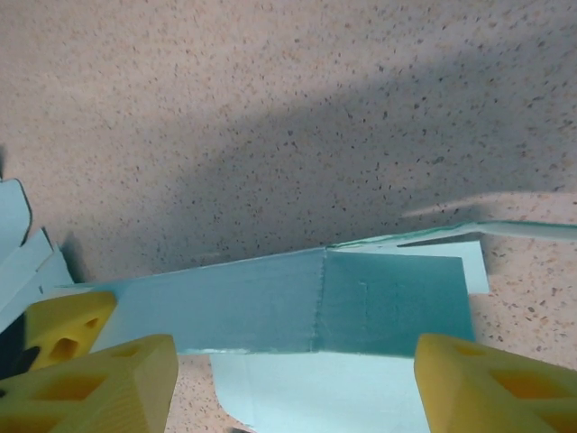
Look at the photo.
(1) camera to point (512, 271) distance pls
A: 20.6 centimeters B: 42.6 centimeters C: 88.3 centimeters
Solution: A
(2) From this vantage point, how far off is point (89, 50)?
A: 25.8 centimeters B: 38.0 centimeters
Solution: B
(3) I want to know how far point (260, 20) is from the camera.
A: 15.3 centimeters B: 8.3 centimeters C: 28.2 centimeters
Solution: C
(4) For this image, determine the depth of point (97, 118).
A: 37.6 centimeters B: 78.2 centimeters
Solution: A
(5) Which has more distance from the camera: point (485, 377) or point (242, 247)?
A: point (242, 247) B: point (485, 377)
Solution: A
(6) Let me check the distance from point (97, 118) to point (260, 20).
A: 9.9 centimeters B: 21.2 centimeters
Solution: B
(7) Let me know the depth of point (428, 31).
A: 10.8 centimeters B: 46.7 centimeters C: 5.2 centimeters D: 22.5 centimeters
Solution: D
